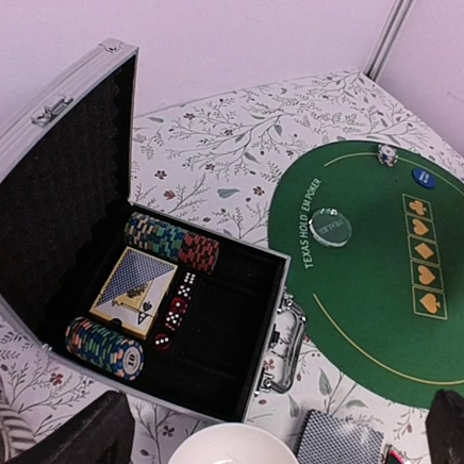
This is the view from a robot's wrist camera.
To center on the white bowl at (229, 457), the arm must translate left.
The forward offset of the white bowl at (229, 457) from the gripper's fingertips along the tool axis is 109 mm.
